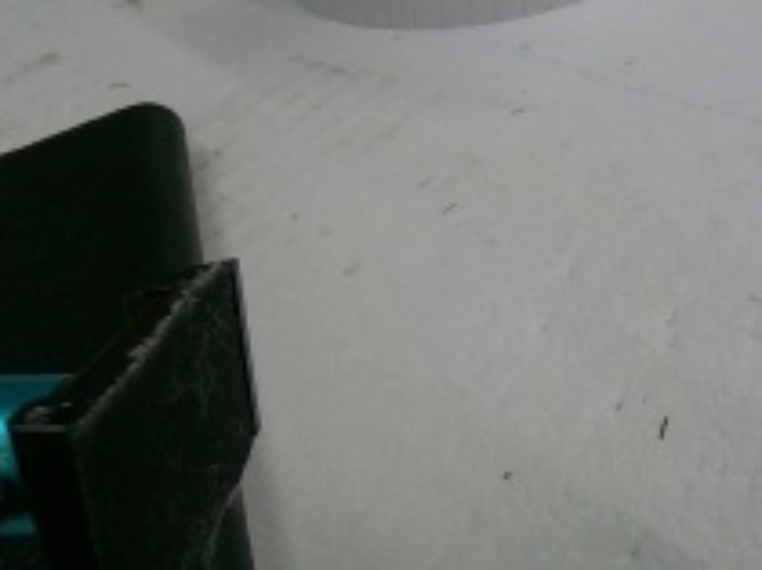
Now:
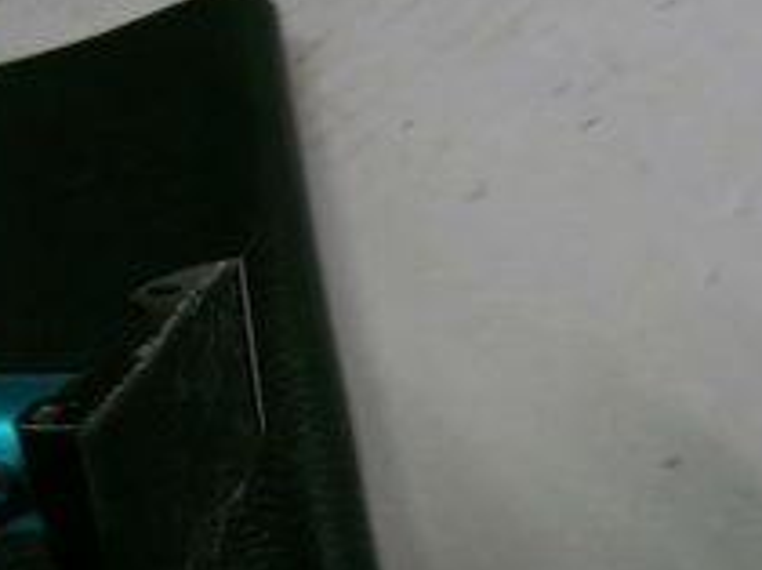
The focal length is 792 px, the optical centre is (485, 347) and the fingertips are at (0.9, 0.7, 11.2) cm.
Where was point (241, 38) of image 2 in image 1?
[150, 147]
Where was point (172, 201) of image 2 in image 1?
[82, 284]
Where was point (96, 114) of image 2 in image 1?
[15, 214]
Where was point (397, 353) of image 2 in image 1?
[277, 402]
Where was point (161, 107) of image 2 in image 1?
[75, 206]
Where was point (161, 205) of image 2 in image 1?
[72, 287]
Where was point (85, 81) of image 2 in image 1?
[5, 187]
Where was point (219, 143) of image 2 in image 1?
[126, 234]
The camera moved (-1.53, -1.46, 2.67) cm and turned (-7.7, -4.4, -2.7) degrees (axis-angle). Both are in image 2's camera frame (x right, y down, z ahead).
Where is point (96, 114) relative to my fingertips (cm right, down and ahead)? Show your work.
Match in image 1: (15, 214)
Lens distortion: small
Without the rotation = (15, 214) rotated by (7.7, 4.4, 2.7) degrees = (89, 89)
Parallax in y = 89 − 114 = -25 px
Pixels from centre = 89 − 347 = -258 px
Depth = (focal length × move down − pixels from centre × move ahead) ÷ parallax = (792 × (-1.46) − (-258) × 2.67) ÷ (-25) = (-1156.32 − (-688.86)) ÷ (-25) = -467.46 ÷ (-25) = 18.7 cm
Right of the camera = (x − centre x) × depth ÷ focal length = (96 − 485) × 18.7 ÷ 792 = -9.2 cm
Down from the camera = (y − centre y) × depth ÷ focal length = (114 − 347) × 18.7 ÷ 792 = -5.5 cm
Offset = (right, down, depth) − fingertips = (-9.2, -5.5, 18.7) − (0.9, 0.7, 11.2) = (-10.1, -6.2, 7.5) cm
Would closing now pinch that exact spot? no
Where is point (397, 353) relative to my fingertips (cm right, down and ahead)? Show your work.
Match in image 1: (277, 402)
Lens distortion: small
Without the rotation = (277, 402) rotated by (7.7, 4.4, 2.7) degrees = (341, 287)
Parallax in y = 287 − 353 = -66 px
Pixels from centre = 287 − 347 = -60 px
Depth = (focal length × move down − pixels from centre × move ahead) ÷ parallax = (792 × (-1.46) − (-60) × 2.67) ÷ (-66) = (-1156.32 − (-160.2)) ÷ (-66) = -996.12 ÷ (-66) = 15.1 cm
Right of the camera = (x − centre x) × depth ÷ focal length = (397 − 485) × 15.1 ÷ 792 = -1.7 cm
Down from the camera = (y − centre y) × depth ÷ focal length = (353 − 347) × 15.1 ÷ 792 = 0.1 cm
Offset = (right, down, depth) − fingertips = (-1.7, 0.1, 15.1) − (0.9, 0.7, 11.2) = (-2.6, -0.6, 3.9) cm
Would closing now pinch that exact spot? no
